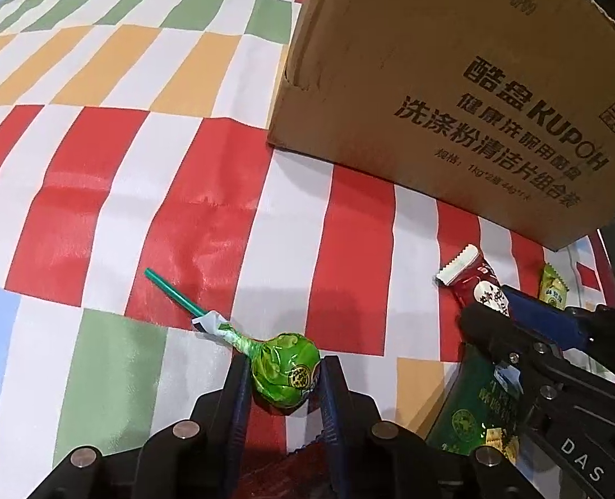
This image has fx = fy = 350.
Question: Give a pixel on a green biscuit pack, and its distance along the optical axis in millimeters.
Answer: (474, 408), 119 mm

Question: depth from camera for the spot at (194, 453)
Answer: 65 mm

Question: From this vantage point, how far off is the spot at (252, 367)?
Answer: 110 mm

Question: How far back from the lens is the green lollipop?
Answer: 104 mm

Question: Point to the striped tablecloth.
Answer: (64, 177)

